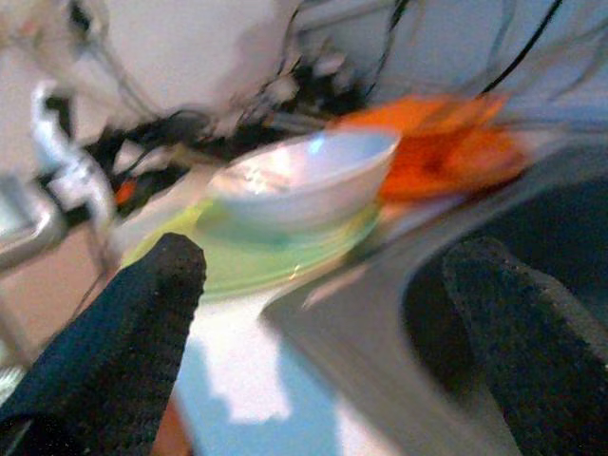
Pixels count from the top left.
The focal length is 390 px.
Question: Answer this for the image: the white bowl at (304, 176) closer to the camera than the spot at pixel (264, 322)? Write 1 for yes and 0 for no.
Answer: 0

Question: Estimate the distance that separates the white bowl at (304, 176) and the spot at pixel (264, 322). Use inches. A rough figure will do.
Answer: 7 inches

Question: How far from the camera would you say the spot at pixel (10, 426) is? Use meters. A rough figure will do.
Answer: 0.05 meters

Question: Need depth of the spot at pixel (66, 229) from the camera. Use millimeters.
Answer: 274 millimeters

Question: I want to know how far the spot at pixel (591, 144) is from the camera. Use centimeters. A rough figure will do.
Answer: 41 centimeters

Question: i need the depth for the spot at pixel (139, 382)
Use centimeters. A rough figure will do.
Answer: 7 centimeters

